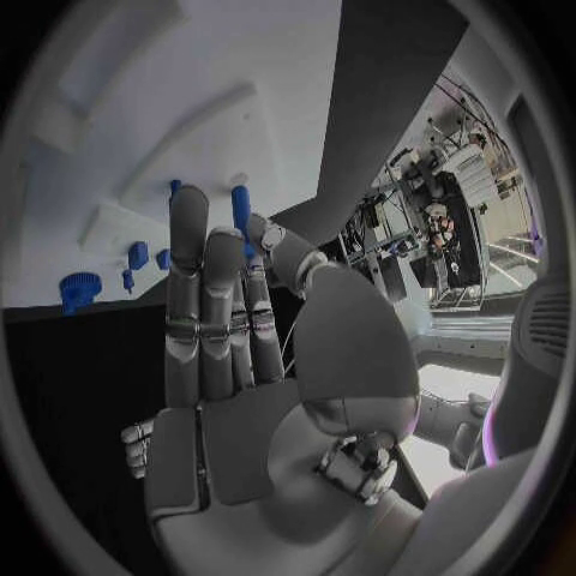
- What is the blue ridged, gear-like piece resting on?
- The white tabletop
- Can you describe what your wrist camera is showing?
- A grey robotic hand with jointed fingers reaches toward a white surface with several small blue parts on it, while a cluttered work area with equipment and cables is visible off to the right.
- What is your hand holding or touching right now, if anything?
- A blue peg-like piece
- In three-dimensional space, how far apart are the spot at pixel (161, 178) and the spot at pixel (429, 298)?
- 418.4cm
